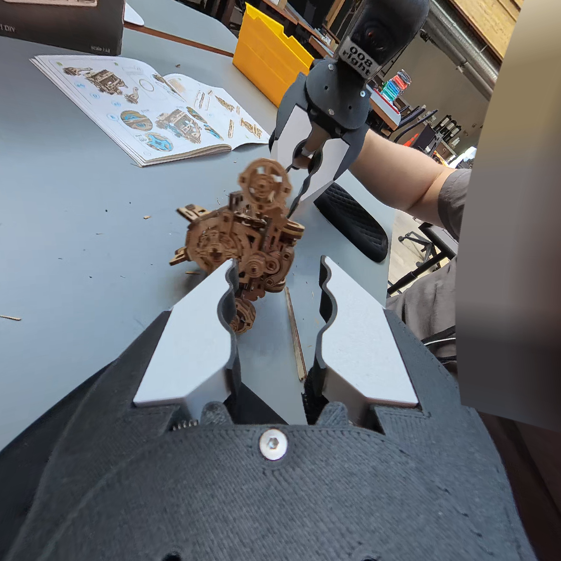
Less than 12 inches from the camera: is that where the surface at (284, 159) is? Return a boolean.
true
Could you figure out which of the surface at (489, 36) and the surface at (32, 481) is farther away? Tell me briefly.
The surface at (489, 36) is deeper.
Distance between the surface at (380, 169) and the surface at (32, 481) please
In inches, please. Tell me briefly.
Looks like 18.5 inches.
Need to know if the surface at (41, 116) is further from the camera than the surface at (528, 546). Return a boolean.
true
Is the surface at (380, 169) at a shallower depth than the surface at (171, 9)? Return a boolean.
true
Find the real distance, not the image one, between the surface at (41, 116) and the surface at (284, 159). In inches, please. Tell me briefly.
Somewhere around 8.3 inches.
